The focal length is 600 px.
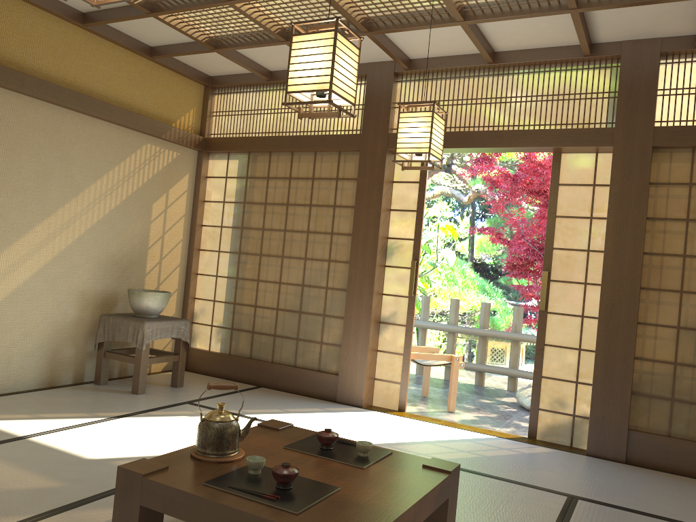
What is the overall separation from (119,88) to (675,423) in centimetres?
510

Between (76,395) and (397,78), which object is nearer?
(76,395)

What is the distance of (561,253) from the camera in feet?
15.3

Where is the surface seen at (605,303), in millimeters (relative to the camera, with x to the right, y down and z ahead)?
(1838, 303, 4305)

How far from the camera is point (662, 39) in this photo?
13.9 ft

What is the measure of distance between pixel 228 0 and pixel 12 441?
3080 mm

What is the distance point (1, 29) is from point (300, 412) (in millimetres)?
3556

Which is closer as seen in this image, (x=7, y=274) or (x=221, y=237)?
(x=7, y=274)

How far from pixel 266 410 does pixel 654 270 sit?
3038 millimetres

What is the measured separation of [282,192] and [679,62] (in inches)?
134

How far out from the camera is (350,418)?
472 centimetres

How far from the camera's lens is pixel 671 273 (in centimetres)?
421

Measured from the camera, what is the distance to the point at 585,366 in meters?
4.53

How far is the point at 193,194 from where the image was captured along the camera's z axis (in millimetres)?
6143

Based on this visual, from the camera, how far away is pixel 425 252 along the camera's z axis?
36.5 ft

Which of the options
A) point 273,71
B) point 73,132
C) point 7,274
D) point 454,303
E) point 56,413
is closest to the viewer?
point 56,413

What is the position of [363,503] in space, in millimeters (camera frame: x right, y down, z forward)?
(53, 848, 2108)

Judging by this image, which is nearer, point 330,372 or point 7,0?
point 7,0

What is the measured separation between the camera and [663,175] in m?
4.27

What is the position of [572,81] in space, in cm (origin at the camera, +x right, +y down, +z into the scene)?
(171, -137, 459)

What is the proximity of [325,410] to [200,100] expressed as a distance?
133 inches

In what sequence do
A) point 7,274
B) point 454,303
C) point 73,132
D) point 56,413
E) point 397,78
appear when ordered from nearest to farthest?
point 56,413 < point 7,274 < point 73,132 < point 397,78 < point 454,303

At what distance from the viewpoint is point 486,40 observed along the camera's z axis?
456cm
